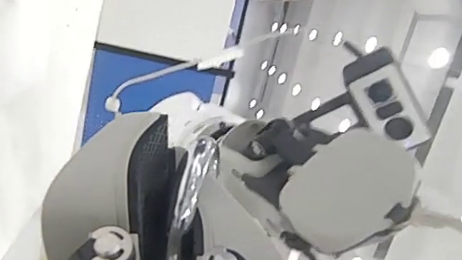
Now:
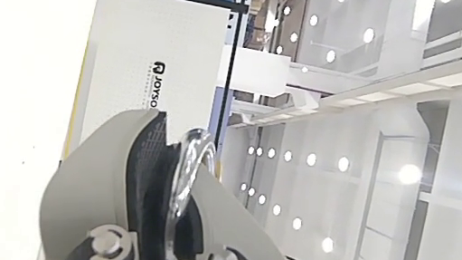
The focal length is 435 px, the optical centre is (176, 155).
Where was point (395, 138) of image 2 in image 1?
[430, 18]
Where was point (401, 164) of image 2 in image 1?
[432, 47]
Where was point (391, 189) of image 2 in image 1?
[418, 73]
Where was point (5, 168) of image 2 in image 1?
[55, 29]
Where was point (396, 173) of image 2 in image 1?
[425, 56]
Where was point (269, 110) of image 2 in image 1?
out of view
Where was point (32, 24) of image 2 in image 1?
out of view
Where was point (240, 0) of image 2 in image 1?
out of view
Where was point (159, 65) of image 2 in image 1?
out of view
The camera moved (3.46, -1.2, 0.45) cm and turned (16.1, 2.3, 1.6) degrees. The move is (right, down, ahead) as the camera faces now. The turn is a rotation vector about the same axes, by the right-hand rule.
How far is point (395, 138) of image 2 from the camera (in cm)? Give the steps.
In image 1: (430, 18)
Lens distortion: too large to triangulate
Estimated depth ≈ 853.3 cm
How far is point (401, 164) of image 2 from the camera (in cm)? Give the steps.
In image 1: (432, 47)
Lens distortion: too large to triangulate
Estimated depth ≈ 837.3 cm
